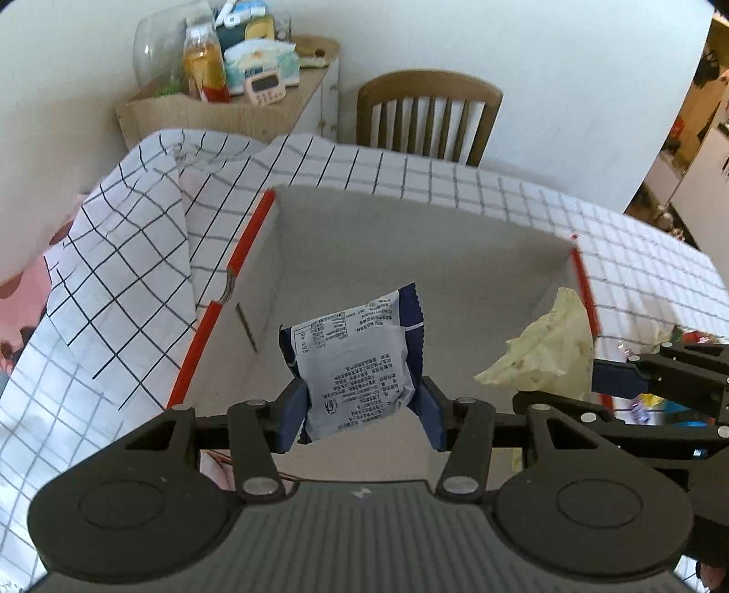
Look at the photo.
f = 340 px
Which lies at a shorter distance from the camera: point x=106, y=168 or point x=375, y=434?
Weighing point x=106, y=168 against point x=375, y=434 for camera distance, the nearer is point x=375, y=434.
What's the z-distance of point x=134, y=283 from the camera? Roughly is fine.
Measured from the camera, point x=134, y=283 is 31 cm away.
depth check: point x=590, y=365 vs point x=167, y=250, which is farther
Of the pair point x=590, y=365 and point x=167, y=250, the one farther out is point x=167, y=250.
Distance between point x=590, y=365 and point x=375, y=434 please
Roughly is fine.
In the real scene, point x=590, y=365 and point x=375, y=434 are separated by 16 cm, point to point.
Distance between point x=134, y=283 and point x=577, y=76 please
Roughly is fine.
Going straight from point x=134, y=283 to point x=577, y=76 covers 127 cm.
